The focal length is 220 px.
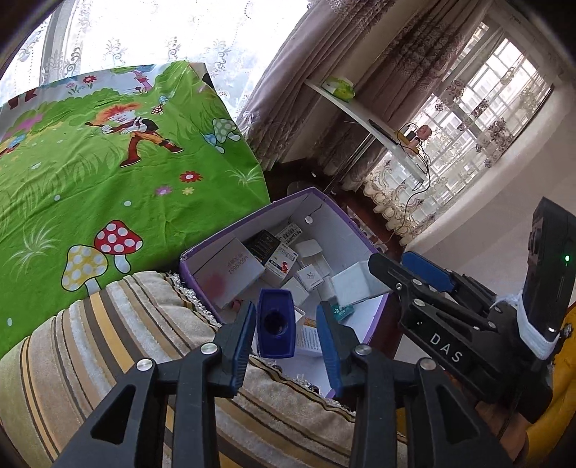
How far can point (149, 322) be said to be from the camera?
0.431ft

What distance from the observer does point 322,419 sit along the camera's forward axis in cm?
11.4

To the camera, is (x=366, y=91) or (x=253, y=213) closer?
(x=253, y=213)

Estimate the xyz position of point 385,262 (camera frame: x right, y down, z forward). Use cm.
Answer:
(7.5, 1.0, 15.1)

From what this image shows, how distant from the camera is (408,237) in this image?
1539 mm

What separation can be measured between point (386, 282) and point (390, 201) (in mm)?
1601

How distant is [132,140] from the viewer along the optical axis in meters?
0.29

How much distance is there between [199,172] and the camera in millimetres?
320

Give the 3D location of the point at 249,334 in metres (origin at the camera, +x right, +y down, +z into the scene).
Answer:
(-0.015, 0.039, 0.095)

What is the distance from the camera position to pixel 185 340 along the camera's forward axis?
133mm

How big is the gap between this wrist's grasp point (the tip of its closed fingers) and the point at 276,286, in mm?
253

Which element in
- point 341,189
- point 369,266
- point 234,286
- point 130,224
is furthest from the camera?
point 341,189

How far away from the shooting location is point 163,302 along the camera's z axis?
161mm

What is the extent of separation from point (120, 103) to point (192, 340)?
55.0cm

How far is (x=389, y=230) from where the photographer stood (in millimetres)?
1595

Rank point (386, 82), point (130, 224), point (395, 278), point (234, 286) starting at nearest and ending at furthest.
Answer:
1. point (395, 278)
2. point (130, 224)
3. point (234, 286)
4. point (386, 82)

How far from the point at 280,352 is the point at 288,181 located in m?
1.48

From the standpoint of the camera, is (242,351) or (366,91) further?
(366,91)

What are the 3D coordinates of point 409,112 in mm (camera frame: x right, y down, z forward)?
(811, -879, 1065)

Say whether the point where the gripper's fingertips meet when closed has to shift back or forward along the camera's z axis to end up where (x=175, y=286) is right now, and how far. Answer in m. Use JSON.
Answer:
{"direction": "forward", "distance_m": 0.078}

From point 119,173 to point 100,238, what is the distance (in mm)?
115

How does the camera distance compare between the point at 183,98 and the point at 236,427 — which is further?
the point at 183,98

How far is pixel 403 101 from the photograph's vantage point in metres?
1.04

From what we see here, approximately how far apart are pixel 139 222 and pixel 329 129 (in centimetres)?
155.8

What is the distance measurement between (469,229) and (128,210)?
1488 millimetres

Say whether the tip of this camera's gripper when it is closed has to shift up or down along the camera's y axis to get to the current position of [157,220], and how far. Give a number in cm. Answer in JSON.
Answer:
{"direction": "up", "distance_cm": 7.0}

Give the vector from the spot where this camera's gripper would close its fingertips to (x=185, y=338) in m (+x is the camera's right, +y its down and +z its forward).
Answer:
(-0.068, 0.027, 0.005)
